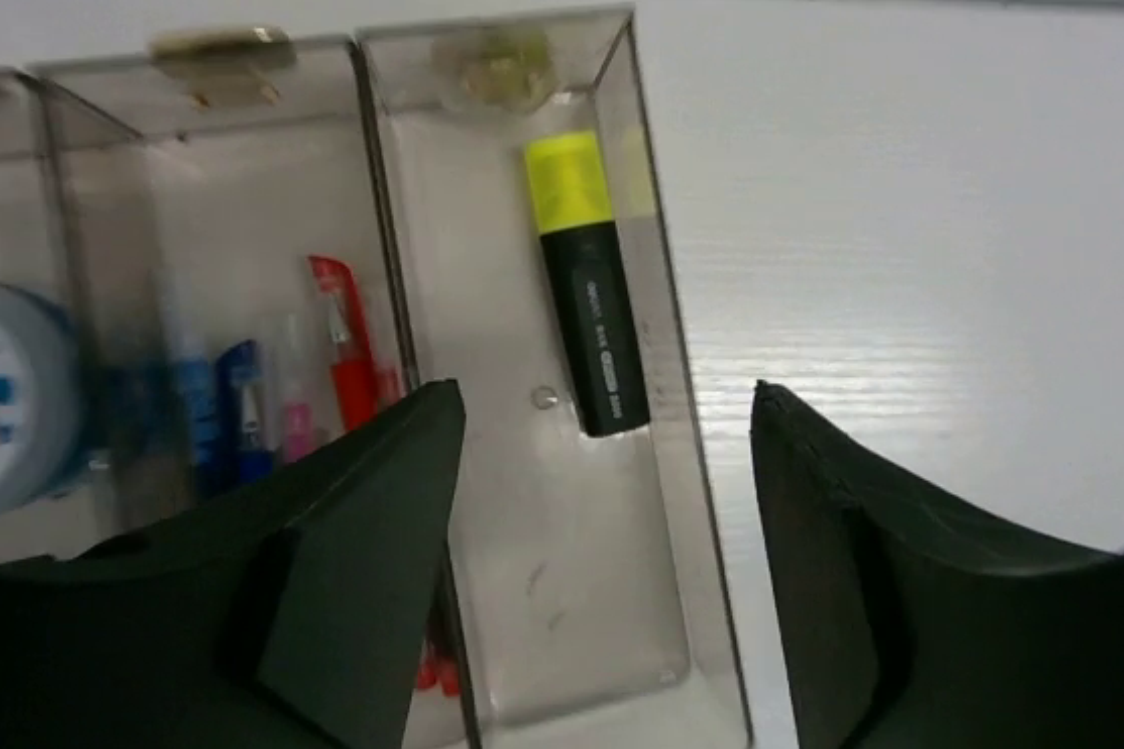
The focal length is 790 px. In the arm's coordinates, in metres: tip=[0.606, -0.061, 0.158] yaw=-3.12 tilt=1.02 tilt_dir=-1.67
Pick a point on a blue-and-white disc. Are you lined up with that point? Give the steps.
Blue-and-white disc: pixel (13, 424)
Going straight down, the gripper lands at: (545, 407)
Gap right in the picture ≈ -0.133 m
Gap up in the picture ≈ -0.003 m
Picture right, in the arm's axes = (cos(yaw), sin(yaw)) = (cos(-3.12), sin(-3.12)) = (-1.000, -0.022)
Picture up, in the arm's axes = (-sin(yaw), cos(yaw)) = (0.022, -1.000)
Move = gap right × picture right + gap up × picture up = -0.133 × (-1.000, -0.022) + (-0.003) × (0.022, -1.000) = (0.133, 0.006) m
Target = tip + move = (0.606, -0.061) + (0.133, 0.006) = (0.739, -0.055) m
Length of the move = √(0.133² + 0.006²) = 0.133 m
Lined up (within 0.02 m)? 0.133 ≥ 0.02, so no
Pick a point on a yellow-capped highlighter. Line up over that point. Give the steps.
Yellow-capped highlighter: pixel (590, 287)
Going straight down, the gripper lands at: (545, 407)
Gap right in the picture ≈ 0.014 m
Gap up in the picture ≈ 0.041 m
Picture right, in the arm's axes = (cos(yaw), sin(yaw)) = (cos(-3.12), sin(-3.12)) = (-1.000, -0.022)
Picture up, in the arm's axes = (-sin(yaw), cos(yaw)) = (0.022, -1.000)
Move = gap right × picture right + gap up × picture up = 0.014 × (-1.000, -0.022) + 0.041 × (0.022, -1.000) = (-0.013, -0.041) m
Target = tip + move = (0.606, -0.061) + (-0.013, -0.041) = (0.593, -0.102) m
Length of the move = √((-0.013)² + (-0.041)²) = 0.043 m
Already lined up (within 0.02 m)? 0.043 ≥ 0.02, so no
